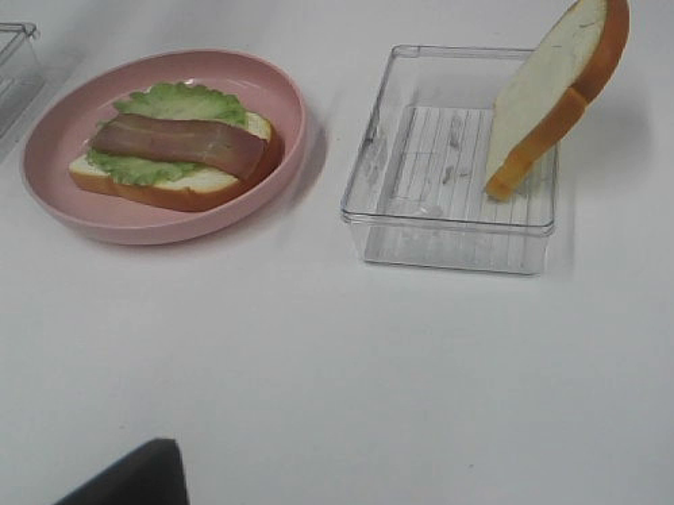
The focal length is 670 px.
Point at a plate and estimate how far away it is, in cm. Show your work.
Location: (110, 219)
Edges: (26, 183), (305, 113)
Apparent size = sqrt((305 - 26)^2 + (183 - 113)^2) = 288 px
Physical size ≈ 19.7 cm
Depth = focal length * physical size / apparent size = 670 * 19.7 / 288 = 45.8 cm
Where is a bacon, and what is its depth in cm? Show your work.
Location: (226, 147)
Edges: (105, 125), (260, 156)
Apparent size = sqrt((260 - 105)^2 + (156 - 125)^2) = 158 px
Physical size ≈ 11.8 cm
Depth = focal length * physical size / apparent size = 670 * 11.8 / 158 = 50.0 cm
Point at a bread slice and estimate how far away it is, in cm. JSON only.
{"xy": [565, 73], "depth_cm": 41.8}
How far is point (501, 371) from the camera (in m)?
0.39
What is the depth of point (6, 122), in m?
0.57
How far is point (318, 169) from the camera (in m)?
0.51
